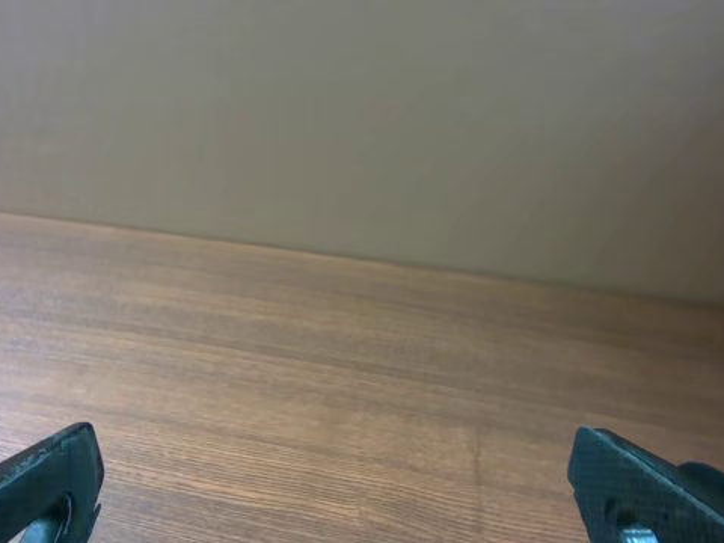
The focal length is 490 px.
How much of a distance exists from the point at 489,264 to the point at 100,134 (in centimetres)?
51.2

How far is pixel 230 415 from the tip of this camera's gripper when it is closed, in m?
0.29

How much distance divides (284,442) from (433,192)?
354 millimetres

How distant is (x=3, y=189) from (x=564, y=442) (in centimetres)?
73.2

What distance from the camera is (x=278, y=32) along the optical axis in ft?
1.71

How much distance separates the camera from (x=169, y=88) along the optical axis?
55.8cm

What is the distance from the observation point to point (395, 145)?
566mm

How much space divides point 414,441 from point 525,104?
1.240 feet

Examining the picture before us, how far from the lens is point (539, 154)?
0.56 m

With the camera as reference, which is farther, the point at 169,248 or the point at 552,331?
the point at 169,248

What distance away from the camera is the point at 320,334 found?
18.49 inches

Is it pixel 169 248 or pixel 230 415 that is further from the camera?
pixel 169 248

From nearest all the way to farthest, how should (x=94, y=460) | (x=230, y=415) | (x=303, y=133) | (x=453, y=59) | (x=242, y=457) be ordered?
(x=94, y=460), (x=242, y=457), (x=230, y=415), (x=453, y=59), (x=303, y=133)

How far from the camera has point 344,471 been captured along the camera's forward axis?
12.78 inches

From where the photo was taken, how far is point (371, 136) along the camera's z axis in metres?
0.56

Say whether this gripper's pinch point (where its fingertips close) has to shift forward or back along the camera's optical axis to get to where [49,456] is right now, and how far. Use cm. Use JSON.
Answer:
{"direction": "back", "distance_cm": 1.9}

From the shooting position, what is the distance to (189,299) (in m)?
0.50

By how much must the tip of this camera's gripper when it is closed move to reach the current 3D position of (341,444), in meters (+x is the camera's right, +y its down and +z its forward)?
(-0.011, 0.088, 0.252)

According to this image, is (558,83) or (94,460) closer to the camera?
(94,460)

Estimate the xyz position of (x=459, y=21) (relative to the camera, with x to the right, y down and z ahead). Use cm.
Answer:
(9.9, -25.6, 50.1)

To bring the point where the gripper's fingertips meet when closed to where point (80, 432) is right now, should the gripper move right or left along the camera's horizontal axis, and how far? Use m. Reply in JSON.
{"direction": "left", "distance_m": 0.047}

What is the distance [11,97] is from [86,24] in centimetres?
14.5

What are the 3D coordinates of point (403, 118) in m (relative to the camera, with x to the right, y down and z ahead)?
(0.046, -0.172, 0.551)

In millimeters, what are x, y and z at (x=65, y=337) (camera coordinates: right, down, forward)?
(-262, 58, 422)

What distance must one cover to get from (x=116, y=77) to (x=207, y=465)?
0.47 metres

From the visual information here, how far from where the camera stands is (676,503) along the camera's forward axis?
69 mm

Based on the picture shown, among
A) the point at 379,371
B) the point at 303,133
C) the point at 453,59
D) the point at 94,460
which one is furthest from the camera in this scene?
the point at 303,133
